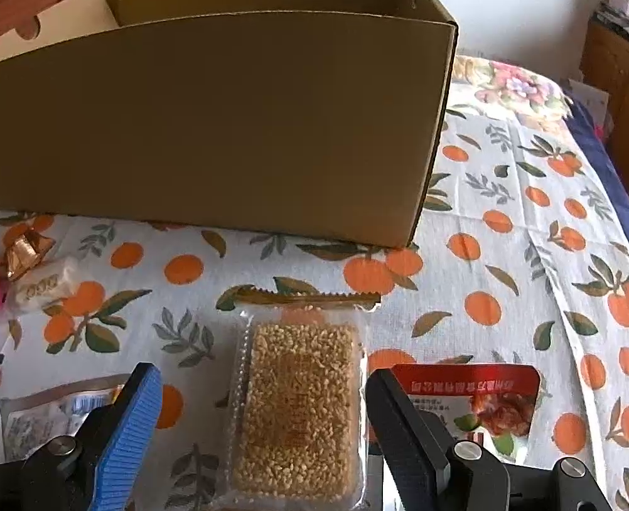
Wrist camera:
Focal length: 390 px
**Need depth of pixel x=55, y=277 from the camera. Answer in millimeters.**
~173 millimeters

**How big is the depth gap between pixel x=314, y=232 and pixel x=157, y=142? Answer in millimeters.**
~39 millimeters

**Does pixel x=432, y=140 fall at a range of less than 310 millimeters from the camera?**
yes

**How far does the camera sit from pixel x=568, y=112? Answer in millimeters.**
~889 millimeters

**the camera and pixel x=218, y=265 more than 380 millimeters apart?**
no

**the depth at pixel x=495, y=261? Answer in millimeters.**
~202 millimeters

